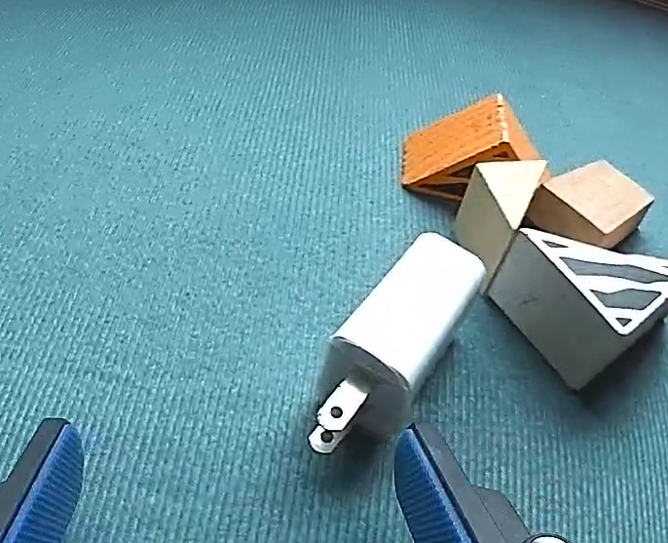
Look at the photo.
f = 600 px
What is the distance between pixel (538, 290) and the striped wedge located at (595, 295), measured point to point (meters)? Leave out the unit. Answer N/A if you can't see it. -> 0.018
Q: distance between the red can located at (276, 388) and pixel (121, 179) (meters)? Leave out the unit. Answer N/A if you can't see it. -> N/A
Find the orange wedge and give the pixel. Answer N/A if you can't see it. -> (468, 144)
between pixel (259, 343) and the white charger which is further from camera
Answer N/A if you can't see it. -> pixel (259, 343)
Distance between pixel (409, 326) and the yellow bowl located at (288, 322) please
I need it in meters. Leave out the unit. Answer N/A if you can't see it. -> N/A
